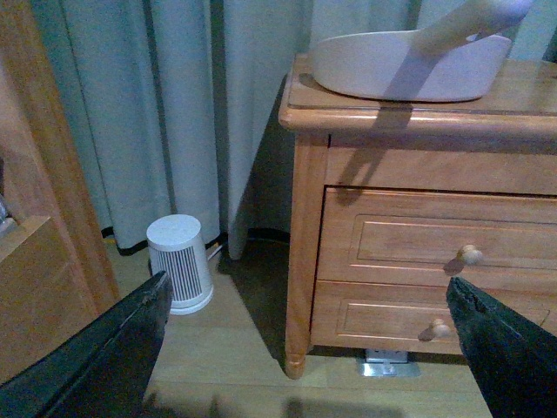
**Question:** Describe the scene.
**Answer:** A wooden cabinet with drawers stands on the right, with a pale, rounded object that has a thick handle-like part on top. A white ribbed cylinder sits on the floor in front of blue-grey curtains, and more wooden furniture is at the left edge. Two dark gripper fingers reach in from the bottom corners.

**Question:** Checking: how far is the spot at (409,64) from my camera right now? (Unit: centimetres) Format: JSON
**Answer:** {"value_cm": 34.9}

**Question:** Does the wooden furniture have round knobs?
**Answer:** Yes, it does.

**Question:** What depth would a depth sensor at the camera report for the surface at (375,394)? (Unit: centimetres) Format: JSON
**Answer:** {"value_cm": 60.8}

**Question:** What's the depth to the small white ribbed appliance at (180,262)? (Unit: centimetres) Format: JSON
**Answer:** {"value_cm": 70.7}

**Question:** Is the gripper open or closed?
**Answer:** It's open.

